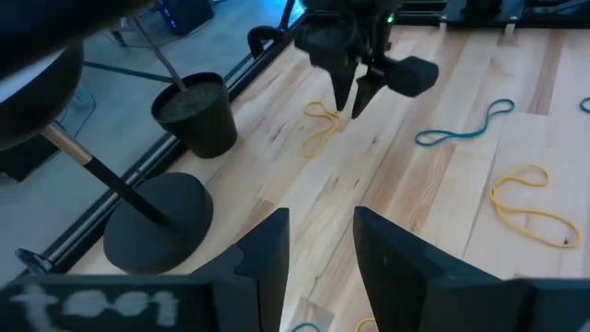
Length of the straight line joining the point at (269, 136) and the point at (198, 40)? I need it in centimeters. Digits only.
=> 266.2
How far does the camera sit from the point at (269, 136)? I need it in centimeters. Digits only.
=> 49.1
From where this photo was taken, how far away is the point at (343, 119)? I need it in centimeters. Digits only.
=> 47.3
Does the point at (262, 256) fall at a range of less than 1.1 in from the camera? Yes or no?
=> no
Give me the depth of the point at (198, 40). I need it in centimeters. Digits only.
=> 274.0
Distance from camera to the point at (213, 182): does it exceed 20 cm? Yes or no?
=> yes
